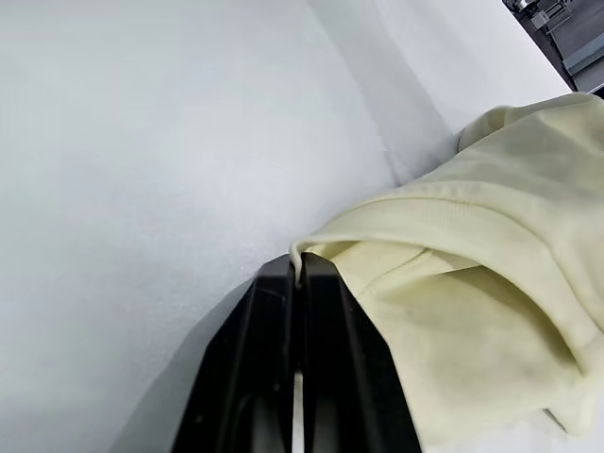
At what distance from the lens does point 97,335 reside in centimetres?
7.6

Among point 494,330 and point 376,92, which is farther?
point 376,92

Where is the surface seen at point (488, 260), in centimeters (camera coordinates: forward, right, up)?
(10.9, 7.1, -0.7)

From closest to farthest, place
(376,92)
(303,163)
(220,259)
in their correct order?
1. (220,259)
2. (303,163)
3. (376,92)

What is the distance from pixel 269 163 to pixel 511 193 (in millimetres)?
99

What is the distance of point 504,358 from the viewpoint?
0.12 m

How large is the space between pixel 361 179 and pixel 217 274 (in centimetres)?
8.7

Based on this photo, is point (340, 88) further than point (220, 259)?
Yes

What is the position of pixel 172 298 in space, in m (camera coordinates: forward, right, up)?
(0.087, -0.039, -0.018)

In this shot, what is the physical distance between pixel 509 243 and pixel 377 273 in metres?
0.05

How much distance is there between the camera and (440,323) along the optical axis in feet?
0.37

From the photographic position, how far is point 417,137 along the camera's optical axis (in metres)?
0.19

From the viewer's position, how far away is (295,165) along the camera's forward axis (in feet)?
0.41

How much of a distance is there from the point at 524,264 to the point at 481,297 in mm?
20

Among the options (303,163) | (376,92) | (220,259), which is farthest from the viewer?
(376,92)

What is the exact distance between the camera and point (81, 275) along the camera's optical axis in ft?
0.26

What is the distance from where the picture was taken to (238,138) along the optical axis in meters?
0.12

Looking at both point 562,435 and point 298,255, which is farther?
point 562,435

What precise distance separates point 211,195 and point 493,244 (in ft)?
0.35

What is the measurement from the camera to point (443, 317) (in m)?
0.11

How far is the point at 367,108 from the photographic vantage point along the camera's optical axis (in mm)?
169

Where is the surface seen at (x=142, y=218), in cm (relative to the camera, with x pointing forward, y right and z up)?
(9.0, -5.0, 0.7)

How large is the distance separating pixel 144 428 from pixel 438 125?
0.766 feet
